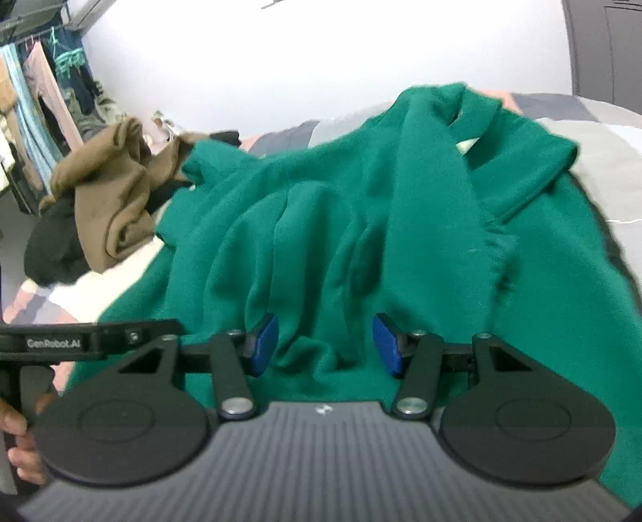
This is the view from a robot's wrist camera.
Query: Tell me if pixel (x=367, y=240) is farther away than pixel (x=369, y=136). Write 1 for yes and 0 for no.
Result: 0
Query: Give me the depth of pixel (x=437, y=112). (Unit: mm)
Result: 251
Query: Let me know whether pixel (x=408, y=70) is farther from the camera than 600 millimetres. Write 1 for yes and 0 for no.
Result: 1
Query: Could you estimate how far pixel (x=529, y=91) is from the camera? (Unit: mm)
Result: 1124
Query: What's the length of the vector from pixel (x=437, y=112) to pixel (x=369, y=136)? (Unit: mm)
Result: 74
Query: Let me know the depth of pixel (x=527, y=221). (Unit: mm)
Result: 211
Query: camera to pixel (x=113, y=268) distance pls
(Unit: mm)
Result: 449
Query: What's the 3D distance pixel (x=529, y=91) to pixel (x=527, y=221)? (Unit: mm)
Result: 1511
